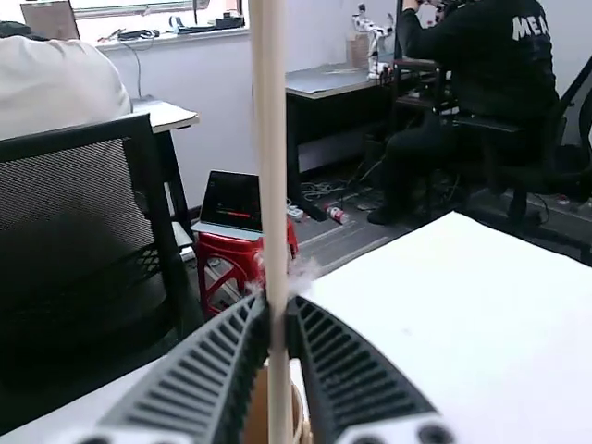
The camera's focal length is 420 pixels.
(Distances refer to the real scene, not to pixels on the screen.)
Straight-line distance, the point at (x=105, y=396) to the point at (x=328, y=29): 2.3 m.
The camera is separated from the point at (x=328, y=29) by 2.3 m.
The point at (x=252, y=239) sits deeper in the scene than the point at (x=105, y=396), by 0.8 m.
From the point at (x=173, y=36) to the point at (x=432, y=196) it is 1.5 m.
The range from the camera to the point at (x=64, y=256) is 0.7 m.
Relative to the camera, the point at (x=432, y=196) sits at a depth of 2.2 m.
